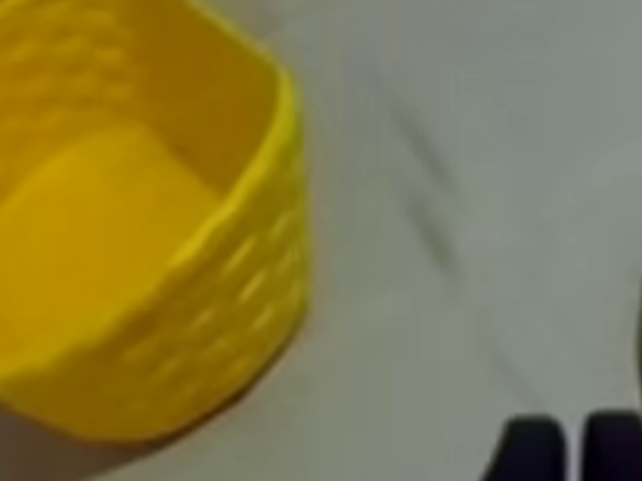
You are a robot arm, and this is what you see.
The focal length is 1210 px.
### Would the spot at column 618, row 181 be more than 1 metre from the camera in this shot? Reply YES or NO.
NO.

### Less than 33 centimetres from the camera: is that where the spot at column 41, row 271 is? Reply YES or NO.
NO.

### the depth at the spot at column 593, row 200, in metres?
Looks like 0.571 metres.

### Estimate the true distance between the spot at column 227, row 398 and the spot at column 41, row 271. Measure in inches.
Estimated: 5.6 inches.

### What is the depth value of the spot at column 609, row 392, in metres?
That's 0.507 metres.

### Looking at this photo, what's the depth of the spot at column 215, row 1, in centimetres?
Somewhere near 68.7 centimetres.

